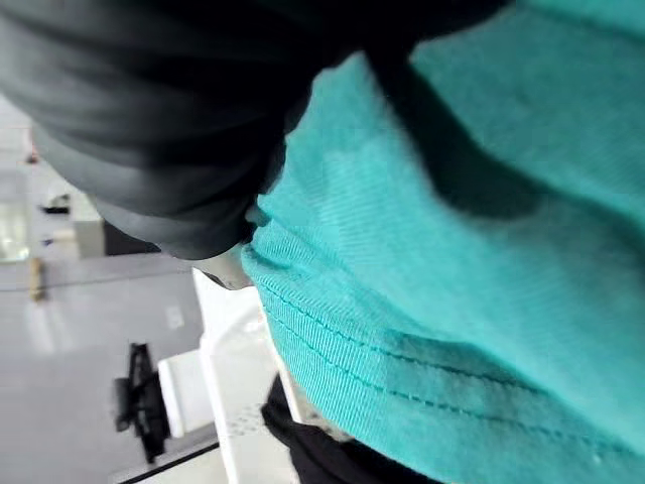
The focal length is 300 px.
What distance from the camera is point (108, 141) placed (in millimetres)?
53

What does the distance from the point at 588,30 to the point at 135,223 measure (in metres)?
0.10

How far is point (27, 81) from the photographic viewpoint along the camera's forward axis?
4.4 centimetres

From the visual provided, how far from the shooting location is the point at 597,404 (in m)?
0.04

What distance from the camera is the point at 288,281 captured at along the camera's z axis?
7.2 centimetres

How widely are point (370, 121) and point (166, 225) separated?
5.3cm

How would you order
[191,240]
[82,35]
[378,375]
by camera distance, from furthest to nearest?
[191,240] → [378,375] → [82,35]

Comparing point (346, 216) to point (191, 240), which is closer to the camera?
point (346, 216)

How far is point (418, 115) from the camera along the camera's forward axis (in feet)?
0.17

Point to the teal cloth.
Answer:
(483,263)

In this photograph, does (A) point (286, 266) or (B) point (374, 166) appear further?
(A) point (286, 266)

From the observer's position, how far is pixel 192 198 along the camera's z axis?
65mm

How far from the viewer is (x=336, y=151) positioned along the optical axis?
56 mm

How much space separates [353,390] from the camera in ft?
0.20

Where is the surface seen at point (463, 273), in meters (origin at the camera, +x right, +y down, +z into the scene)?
(0.023, 0.003, 0.046)

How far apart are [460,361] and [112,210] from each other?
8.8 cm

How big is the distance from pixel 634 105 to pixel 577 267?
23mm

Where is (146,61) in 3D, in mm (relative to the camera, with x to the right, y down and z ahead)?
(-23, -27, 42)
